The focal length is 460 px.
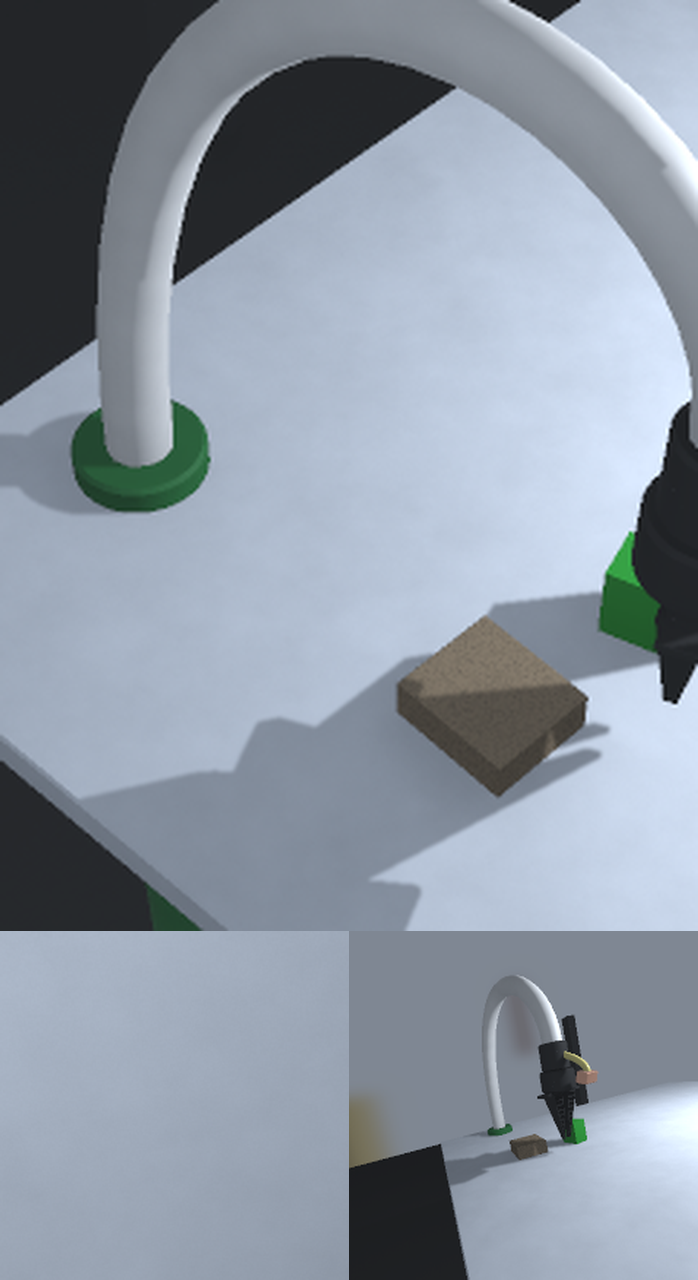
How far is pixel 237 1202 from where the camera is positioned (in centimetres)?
16.1

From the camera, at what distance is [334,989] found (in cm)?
15.8

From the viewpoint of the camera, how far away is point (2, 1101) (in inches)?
5.57

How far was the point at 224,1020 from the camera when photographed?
0.152 m

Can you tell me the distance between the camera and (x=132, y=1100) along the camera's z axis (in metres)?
0.150
